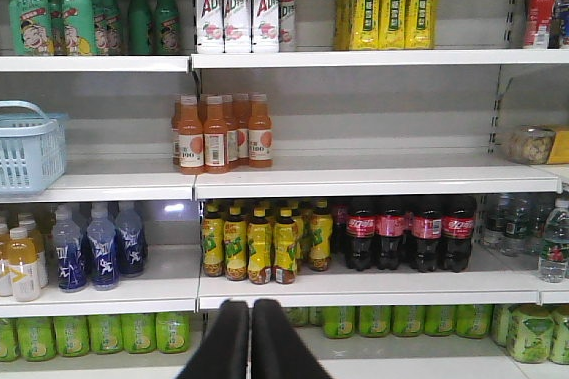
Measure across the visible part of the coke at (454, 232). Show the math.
Real size ≈ 7.8 cm
Opposite edges: (442, 231), (472, 235)
Apparent size = √((472 - 442)² + (235 - 231)²) = 30 px
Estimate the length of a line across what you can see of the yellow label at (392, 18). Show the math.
Real size ≈ 5.5 cm
Opposite edges: (380, 18), (404, 18)
Apparent size = 404 - 380 = 24 px
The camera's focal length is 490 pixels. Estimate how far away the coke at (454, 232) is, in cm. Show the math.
Depth = focal length · real size / apparent size = 490 · 7.8 / 30 = 127.4 cm
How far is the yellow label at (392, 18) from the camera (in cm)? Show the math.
Depth = focal length · real size / apparent size = 490 · 5.5 / 24 = 112.3 cm
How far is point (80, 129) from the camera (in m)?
1.458
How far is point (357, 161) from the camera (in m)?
1.399
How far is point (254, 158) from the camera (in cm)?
134.4
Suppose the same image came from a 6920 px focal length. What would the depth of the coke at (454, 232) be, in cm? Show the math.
Depth = focal length · real size / apparent size = 6920 · 7.8 / 30 = 1799.2 cm
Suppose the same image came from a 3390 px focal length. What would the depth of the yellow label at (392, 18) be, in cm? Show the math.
Depth = focal length · real size / apparent size = 3390 · 5.5 / 24 = 776.9 cm
